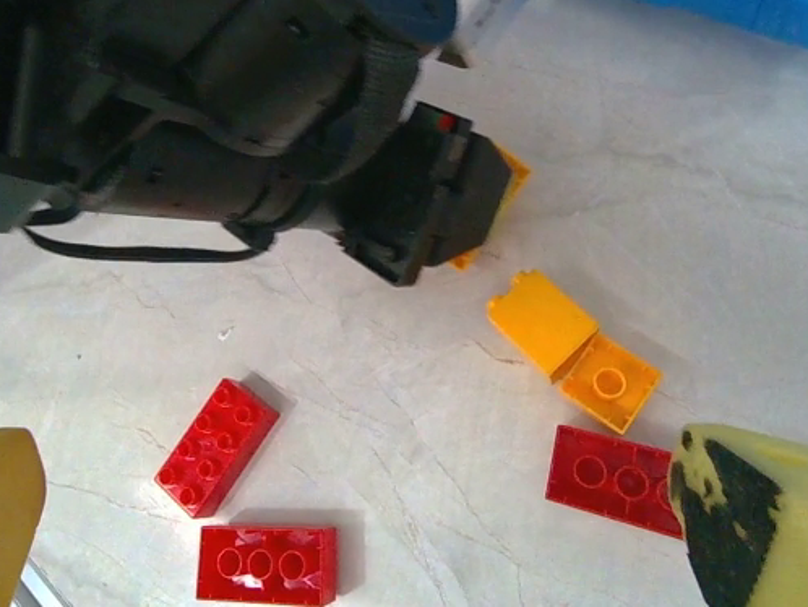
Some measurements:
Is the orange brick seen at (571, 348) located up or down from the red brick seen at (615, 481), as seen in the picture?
Up

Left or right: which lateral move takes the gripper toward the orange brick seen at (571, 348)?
Right

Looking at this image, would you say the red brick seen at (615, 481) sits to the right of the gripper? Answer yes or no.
Yes

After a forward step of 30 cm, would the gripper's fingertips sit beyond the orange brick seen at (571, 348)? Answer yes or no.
Yes

